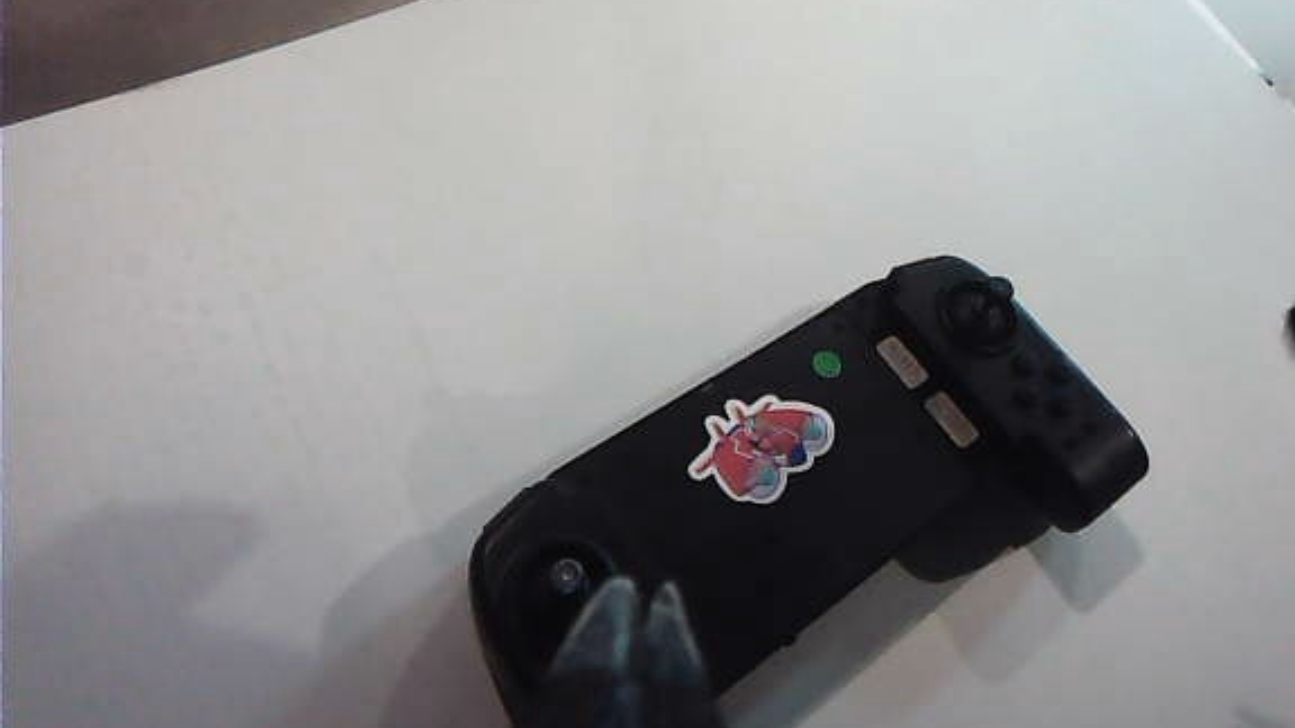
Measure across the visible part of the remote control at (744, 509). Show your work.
True size ≈ 21.5 cm
Endpoints: (478, 631), (1073, 360)
Size in the image = √((1073 − 478)² + (631 − 360)²) = 654 px
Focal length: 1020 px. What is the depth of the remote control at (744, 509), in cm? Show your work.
Distance from the camera = focal length × true size ÷ size in the image = 1020 × 21.5 ÷ 654 = 33.5 cm
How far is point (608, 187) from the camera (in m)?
0.388
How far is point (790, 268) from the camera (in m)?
0.395
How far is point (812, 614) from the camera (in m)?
0.302
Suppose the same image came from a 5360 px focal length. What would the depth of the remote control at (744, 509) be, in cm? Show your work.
Distance from the camera = focal length × true size ÷ size in the image = 5360 × 21.5 ÷ 654 = 176.2 cm
